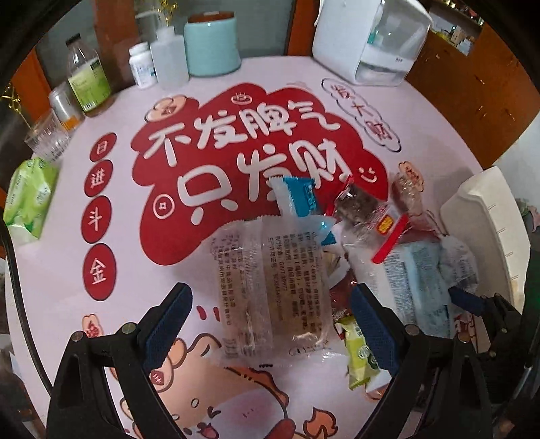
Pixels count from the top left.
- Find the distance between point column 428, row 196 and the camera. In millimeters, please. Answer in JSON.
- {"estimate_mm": 248}
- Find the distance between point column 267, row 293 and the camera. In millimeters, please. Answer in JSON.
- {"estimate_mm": 126}
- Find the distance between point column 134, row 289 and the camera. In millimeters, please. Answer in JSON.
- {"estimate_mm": 165}
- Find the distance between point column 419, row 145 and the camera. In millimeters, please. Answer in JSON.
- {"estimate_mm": 297}
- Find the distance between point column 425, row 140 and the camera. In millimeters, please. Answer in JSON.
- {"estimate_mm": 309}
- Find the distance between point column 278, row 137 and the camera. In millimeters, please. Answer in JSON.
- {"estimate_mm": 253}
